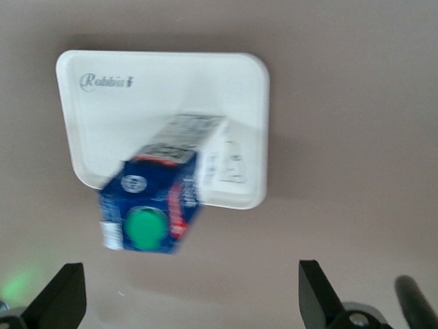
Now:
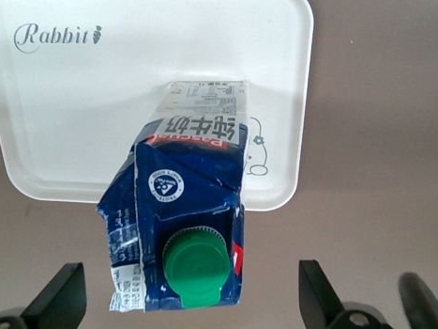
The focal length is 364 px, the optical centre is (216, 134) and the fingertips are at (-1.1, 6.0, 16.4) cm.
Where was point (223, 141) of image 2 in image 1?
[174, 161]
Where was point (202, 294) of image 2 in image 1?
[146, 242]
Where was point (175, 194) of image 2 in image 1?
[140, 189]
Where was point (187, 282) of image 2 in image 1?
[139, 235]
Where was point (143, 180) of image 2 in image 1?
[123, 180]
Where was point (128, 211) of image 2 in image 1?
[113, 196]
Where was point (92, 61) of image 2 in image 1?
[126, 99]
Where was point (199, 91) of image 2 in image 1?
[188, 123]
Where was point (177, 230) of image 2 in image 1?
[137, 208]
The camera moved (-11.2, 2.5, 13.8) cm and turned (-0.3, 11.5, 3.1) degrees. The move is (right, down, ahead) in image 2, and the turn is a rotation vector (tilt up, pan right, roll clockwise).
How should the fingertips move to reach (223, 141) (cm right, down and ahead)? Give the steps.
Match in image 1: (174, 161)
Lens distortion: small
Without the rotation = (174, 161) rotated by (0.3, -11.5, -3.1) degrees = (99, 165)
Disparity in x = 99 - 223 = -124 px
Pixels from centre = 99 - 216 = -117 px
Depth = (focal length * move right - pixels from centre * move ahead) / disparity = (364 * (-11.2) - (-117) * 13.8) / (-124) = (-4076.8 - (-1614.6)) / (-124) = -2462.2 / (-124) = 19.9 cm
Right of the camera = (x - centre x) * depth / focal length = (223 - 216) * 19.9 / 364 = 0.4 cm
Down from the camera = (y - centre y) * depth / focal length = (141 - 134) * 19.9 / 364 = 0.4 cm
From the fingertips = (right, down, depth) - fingertips = (0.4, 0.4, 19.9) - (-1.1, 6.0, 16.4) = (1.5, -5.6, 3.5) cm
Between the fingers? no
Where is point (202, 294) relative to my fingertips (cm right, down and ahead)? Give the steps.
Match in image 1: (146, 242)
Lens distortion: small
Without the rotation = (146, 242) rotated by (0.3, -11.5, -3.1) degrees = (73, 252)
Disparity in x = 73 - 202 = -129 px
Pixels from centre = 73 - 216 = -143 px
Depth = (focal length * move right - pixels from centre * move ahead) / disparity = (364 * (-11.2) - (-143) * 13.8) / (-129) = (-4076.8 - (-1973.4)) / (-129) = -2103.4 / (-129) = 16.3 cm
Right of the camera = (x - centre x) * depth / focal length = (202 - 216) * 16.3 / 364 = -0.6 cm
Down from the camera = (y - centre y) * depth / focal length = (294 - 134) * 16.3 / 364 = 7.2 cm
From the fingertips = (right, down, depth) - fingertips = (-0.6, 7.2, 16.3) - (-1.1, 6.0, 16.4) = (0.5, 1.2, -0.1) cm
Between the fingers? maybe
